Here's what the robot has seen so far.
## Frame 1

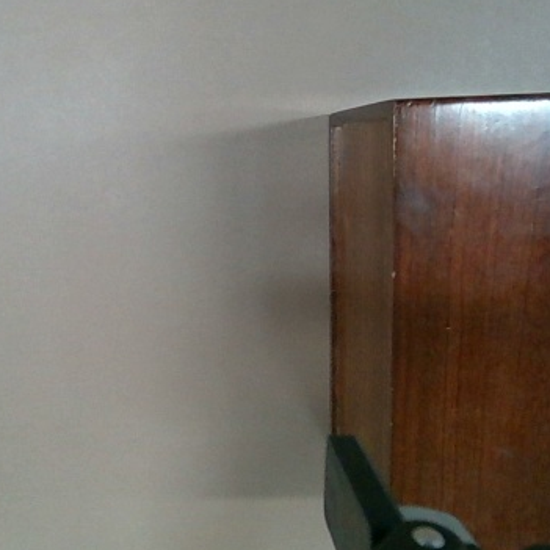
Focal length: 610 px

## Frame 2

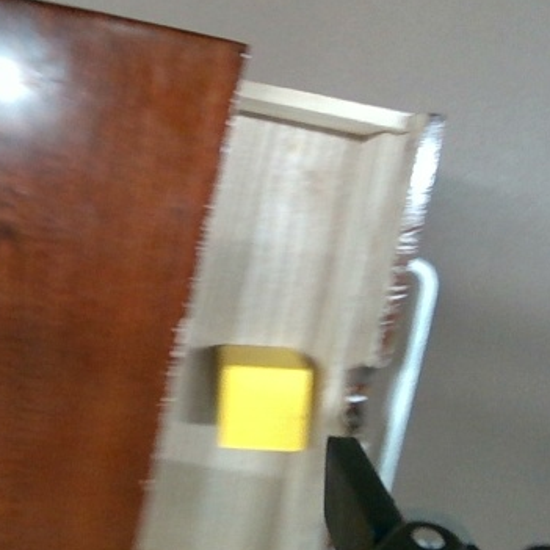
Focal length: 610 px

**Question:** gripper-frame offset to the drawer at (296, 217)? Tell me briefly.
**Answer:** Approximately 82 millimetres right, 56 millimetres up and 233 millimetres forward.

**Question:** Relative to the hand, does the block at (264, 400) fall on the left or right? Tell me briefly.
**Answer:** Easy: right.

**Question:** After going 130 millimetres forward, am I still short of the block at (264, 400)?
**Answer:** Yes

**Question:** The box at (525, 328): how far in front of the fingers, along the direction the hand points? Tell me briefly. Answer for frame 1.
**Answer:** Approximately 238 millimetres.

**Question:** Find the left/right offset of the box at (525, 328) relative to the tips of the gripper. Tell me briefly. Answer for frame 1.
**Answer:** 237 millimetres right, approximately.

